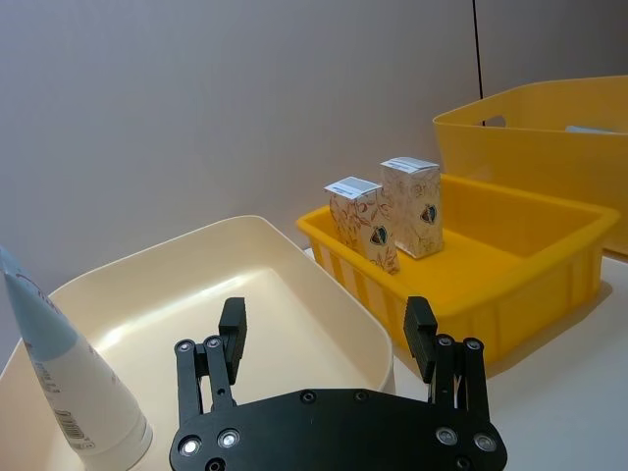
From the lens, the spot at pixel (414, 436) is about 0.11 metres away.
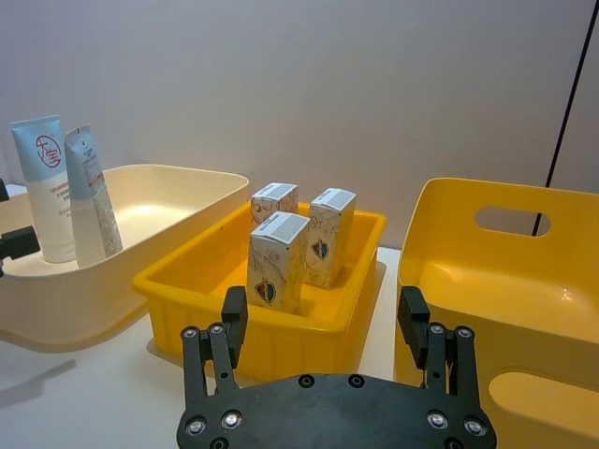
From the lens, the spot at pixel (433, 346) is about 0.14 metres away.
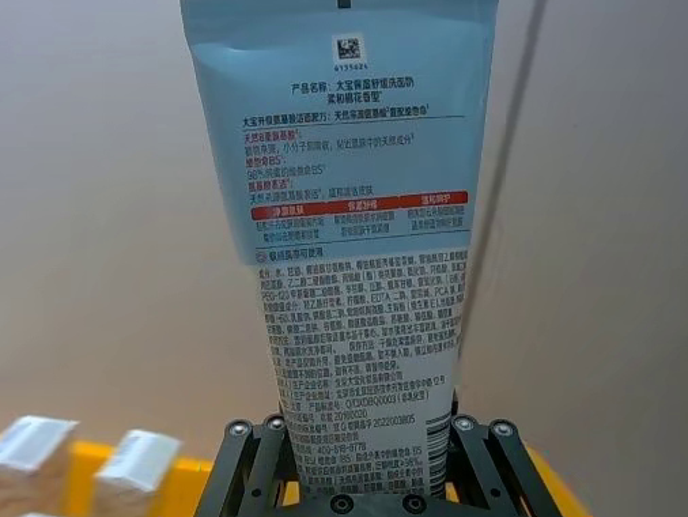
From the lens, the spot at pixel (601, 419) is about 0.48 metres away.
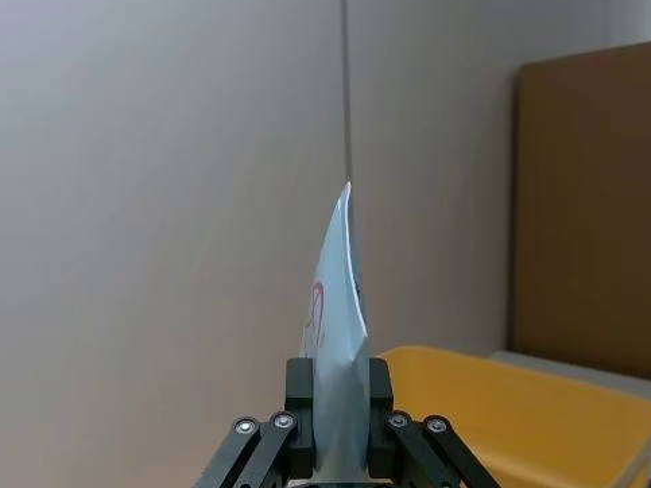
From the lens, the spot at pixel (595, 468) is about 0.54 metres away.
